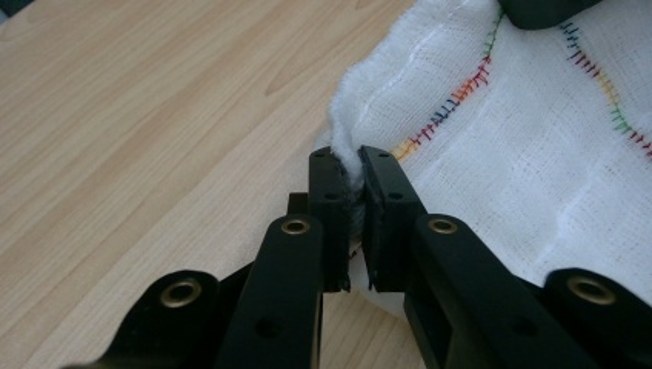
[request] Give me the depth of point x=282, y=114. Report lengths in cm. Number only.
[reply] 16.6
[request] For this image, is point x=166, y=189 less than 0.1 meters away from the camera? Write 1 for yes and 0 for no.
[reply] 0
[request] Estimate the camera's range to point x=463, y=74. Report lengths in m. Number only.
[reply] 0.118
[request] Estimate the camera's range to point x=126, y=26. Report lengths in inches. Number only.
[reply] 8.0
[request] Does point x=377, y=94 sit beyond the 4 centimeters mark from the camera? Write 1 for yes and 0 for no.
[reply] 1
